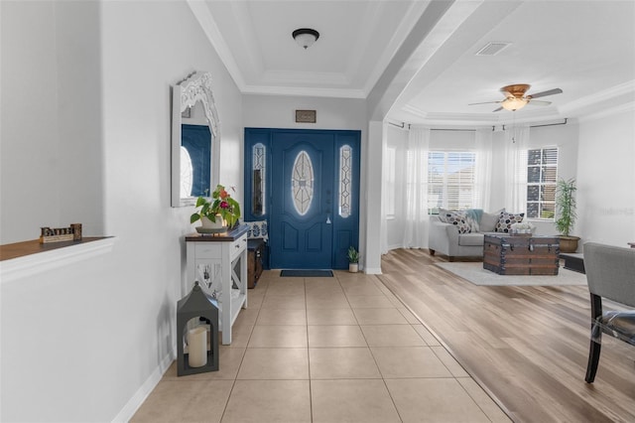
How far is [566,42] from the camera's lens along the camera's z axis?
392 centimetres

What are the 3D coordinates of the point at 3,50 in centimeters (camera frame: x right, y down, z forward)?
(-134, -69, 150)

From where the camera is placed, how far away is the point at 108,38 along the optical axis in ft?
5.55

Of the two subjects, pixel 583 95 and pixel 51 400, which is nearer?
pixel 51 400

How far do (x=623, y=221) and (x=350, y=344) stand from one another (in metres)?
6.10

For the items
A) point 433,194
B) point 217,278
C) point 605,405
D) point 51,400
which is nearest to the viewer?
point 51,400

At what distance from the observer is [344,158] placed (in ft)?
18.4

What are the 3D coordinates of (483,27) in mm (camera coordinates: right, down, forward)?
(1339, -1483, 2824)

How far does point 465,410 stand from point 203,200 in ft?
7.54

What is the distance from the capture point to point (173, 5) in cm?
247

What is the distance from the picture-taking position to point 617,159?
6.30 metres

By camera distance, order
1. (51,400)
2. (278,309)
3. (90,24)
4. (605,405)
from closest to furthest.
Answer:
(51,400), (90,24), (605,405), (278,309)

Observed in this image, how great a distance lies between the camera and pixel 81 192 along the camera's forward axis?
1.67 metres

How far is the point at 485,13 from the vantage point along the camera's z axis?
8.43 feet

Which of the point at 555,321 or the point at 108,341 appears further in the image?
the point at 555,321

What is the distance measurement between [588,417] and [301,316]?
230cm

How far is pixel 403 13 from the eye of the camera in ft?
10.2

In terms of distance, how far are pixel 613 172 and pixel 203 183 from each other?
7.18 m

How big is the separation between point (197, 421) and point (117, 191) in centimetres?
129

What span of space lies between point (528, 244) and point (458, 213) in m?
1.65

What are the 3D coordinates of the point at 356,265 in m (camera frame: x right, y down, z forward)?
(0.62, 0.85, 5.50)

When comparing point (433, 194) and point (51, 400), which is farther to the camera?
point (433, 194)

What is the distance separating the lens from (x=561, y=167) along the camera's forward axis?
7336 millimetres
